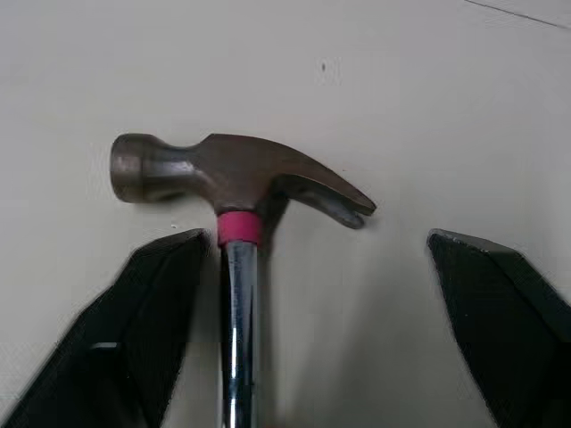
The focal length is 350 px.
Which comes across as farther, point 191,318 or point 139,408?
point 191,318

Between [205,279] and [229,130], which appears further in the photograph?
[229,130]

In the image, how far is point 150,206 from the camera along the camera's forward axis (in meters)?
0.105

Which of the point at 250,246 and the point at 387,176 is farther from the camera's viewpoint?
the point at 387,176

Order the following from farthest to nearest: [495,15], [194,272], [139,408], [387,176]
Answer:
1. [495,15]
2. [387,176]
3. [194,272]
4. [139,408]

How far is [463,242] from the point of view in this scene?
0.086 metres

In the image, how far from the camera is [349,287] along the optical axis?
0.328 ft

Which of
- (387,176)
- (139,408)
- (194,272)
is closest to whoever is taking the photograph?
(139,408)

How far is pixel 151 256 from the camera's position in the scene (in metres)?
0.075

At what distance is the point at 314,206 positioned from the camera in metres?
0.110

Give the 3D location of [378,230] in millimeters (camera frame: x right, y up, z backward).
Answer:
(28, -5, -109)

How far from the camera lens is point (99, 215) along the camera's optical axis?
102 millimetres

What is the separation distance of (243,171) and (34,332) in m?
0.067

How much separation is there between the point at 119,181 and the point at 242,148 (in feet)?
0.116

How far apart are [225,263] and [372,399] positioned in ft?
0.168

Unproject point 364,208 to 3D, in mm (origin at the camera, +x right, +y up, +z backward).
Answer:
(23, 1, -106)

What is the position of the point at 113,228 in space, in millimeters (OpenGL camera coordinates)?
(-50, -5, -100)

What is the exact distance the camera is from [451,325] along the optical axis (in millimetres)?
94

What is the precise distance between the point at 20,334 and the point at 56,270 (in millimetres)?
17

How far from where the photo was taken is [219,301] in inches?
3.81

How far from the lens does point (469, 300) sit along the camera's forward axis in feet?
0.263

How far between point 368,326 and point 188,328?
0.048m

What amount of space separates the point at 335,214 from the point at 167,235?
0.166 feet
